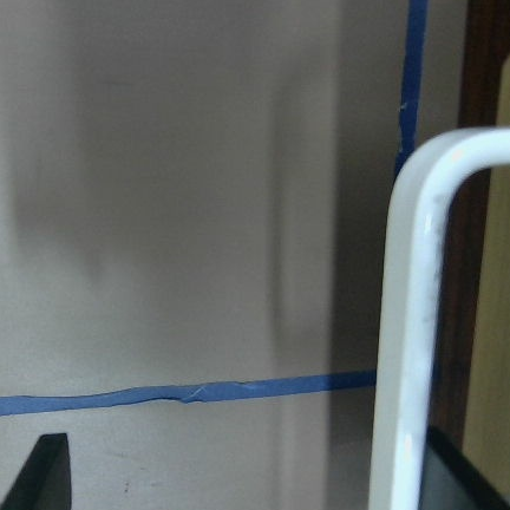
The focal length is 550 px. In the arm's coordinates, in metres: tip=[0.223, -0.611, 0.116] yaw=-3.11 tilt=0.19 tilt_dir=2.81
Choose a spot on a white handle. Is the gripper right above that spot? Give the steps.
White handle: at (430, 178)
Spot straight below the gripper: (174, 319)
Error right in the image ≈ 0.054 m
Error up in the image ≈ 0.075 m
Image right, in the arm's axes = (cos(yaw), sin(yaw)) = (cos(-3.11), sin(-3.11)) = (-1.000, -0.032)
Image up, in the arm's axes = (-sin(yaw), cos(yaw)) = (0.032, -1.000)
Move = error right × image right + error up × image up = 0.054 × (-1.000, -0.032) + 0.075 × (0.032, -1.000) = (-0.052, -0.077) m
New position = tip + move = (0.223, -0.611) + (-0.052, -0.077) = (0.171, -0.688) m
Distance to move = √((-0.052)² + (-0.077)²) = 0.093 m
Lined up (within 0.02 m)? 0.093 ≥ 0.02, so no
